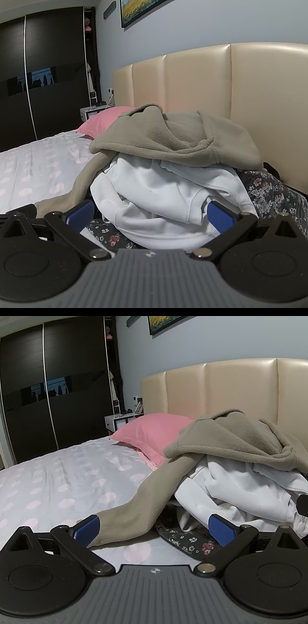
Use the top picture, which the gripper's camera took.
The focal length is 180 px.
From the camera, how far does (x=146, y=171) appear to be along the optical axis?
14.95 inches

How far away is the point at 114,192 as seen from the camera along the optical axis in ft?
1.284

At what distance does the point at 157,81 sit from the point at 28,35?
221.4cm

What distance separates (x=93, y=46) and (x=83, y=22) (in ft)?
1.494

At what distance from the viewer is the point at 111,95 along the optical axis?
2149 millimetres

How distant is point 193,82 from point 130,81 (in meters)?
0.731

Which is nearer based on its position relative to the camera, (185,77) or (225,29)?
(225,29)

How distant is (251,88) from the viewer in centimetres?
57.1

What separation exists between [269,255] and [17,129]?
2788 mm

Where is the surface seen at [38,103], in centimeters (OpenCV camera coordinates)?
(-162.3, -72.3, 202.8)

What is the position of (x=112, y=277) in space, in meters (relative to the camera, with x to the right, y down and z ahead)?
(-0.012, 0.037, 0.043)

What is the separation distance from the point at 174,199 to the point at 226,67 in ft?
1.997

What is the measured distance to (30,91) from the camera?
6.246ft

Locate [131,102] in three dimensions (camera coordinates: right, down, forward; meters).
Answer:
(-0.194, -0.444, 1.467)

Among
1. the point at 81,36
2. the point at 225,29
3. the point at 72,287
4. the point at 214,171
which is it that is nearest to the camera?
the point at 72,287

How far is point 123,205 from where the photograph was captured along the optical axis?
366mm

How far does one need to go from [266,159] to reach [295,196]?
0.225 metres

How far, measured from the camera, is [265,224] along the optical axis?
74 mm

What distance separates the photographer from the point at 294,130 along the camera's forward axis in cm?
46.2

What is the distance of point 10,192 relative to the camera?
2.024 ft

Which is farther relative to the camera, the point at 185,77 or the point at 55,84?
the point at 55,84

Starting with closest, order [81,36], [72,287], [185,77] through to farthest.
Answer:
[72,287], [185,77], [81,36]

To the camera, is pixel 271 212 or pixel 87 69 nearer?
pixel 271 212
